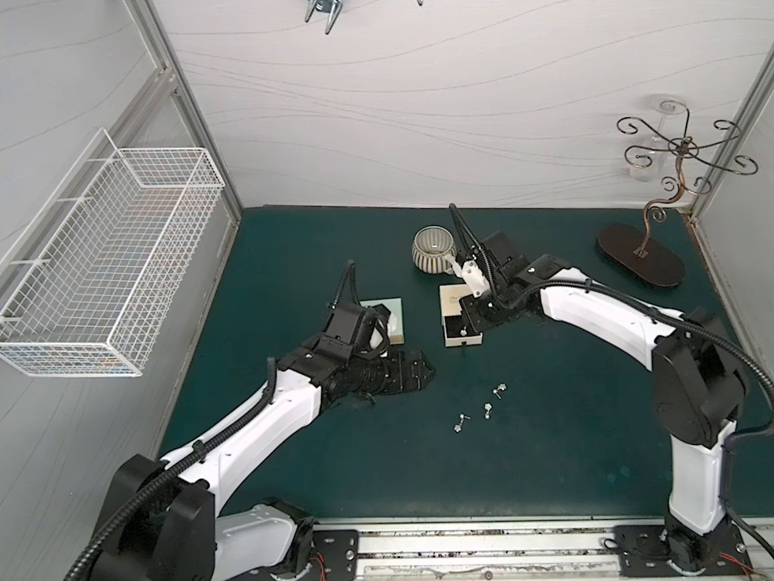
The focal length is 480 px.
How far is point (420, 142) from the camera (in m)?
1.17
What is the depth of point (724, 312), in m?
1.07
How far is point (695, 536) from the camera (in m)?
0.65
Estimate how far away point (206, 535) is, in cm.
41.6
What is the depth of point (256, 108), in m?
1.05
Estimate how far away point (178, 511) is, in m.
0.41
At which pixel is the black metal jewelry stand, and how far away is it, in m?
(656, 265), 1.126 m
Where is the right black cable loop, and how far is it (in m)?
(742, 521), 0.673 m
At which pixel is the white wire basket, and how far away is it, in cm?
(95, 281), 69.8 cm
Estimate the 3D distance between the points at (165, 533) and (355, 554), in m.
0.42
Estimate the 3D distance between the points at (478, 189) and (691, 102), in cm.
49.9
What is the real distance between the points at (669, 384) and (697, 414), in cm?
4.3
